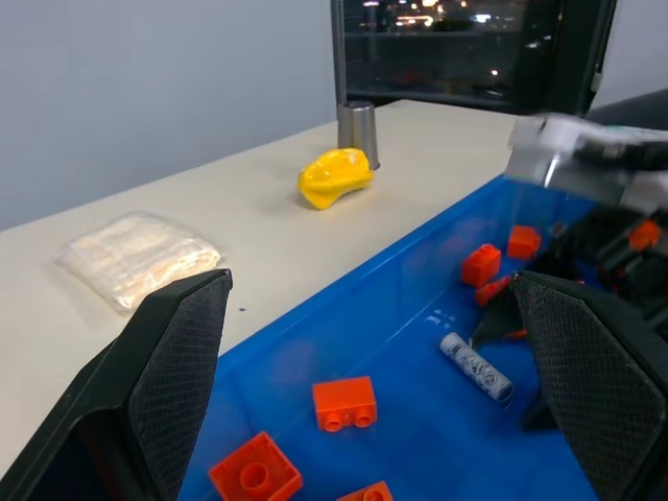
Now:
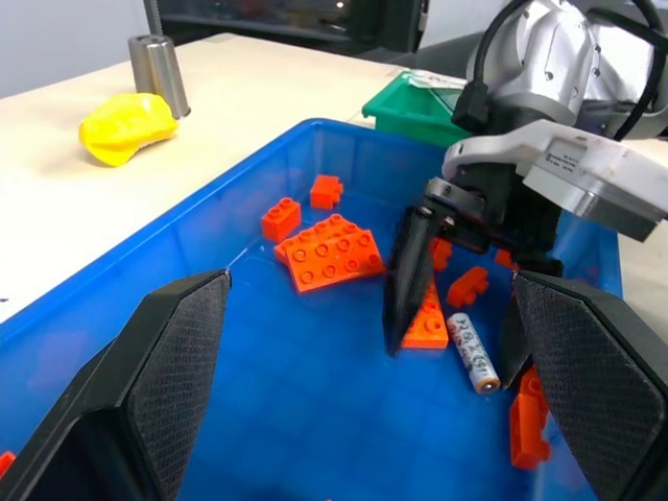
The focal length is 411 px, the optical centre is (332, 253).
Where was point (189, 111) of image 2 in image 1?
[378, 165]
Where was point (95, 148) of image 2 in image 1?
[309, 193]
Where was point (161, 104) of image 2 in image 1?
[362, 158]
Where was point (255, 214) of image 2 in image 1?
[456, 257]
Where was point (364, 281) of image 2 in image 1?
hidden
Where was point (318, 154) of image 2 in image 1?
[515, 206]
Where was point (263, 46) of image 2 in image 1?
[438, 110]
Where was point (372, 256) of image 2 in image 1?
hidden
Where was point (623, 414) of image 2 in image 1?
on the gripper
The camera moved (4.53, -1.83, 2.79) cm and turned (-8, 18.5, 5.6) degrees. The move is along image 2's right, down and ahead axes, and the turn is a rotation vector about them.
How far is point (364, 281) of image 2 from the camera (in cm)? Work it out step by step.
Match in image 1: hidden, so can't triangulate
Depth ≈ 26.8 cm
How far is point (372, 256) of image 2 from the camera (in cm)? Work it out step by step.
Match in image 1: hidden, so can't triangulate
Depth ≈ 26.7 cm
